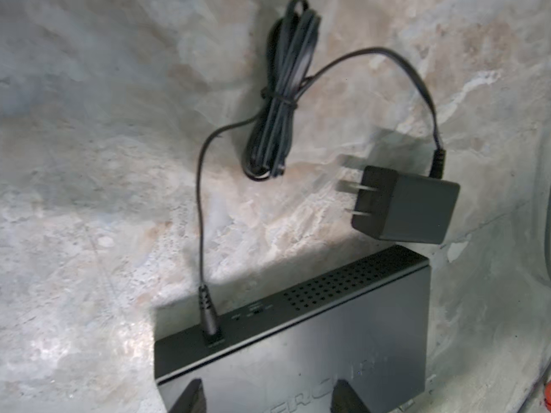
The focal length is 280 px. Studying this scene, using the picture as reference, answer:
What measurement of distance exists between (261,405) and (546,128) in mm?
269

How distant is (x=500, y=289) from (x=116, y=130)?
0.310m

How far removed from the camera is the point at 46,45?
0.102 meters

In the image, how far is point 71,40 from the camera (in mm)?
105

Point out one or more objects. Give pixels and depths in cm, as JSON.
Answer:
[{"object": "black adapter cube", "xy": [408, 206], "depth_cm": 15.2}]

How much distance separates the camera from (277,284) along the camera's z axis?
0.529ft

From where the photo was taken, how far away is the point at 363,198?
163 millimetres

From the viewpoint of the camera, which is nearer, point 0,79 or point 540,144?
point 0,79

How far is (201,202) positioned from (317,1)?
10.0 centimetres

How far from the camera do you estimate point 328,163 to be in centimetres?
15.7

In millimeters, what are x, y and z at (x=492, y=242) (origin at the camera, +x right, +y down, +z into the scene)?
(172, 28, 231)

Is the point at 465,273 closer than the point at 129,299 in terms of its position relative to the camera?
No

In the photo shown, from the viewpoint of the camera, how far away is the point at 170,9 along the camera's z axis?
115mm

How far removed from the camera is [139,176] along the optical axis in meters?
0.122

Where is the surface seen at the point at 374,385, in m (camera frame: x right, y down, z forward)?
(0.062, 0.106, 0.174)

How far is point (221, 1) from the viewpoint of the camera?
0.397ft

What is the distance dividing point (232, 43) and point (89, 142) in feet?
0.228

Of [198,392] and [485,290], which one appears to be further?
[485,290]
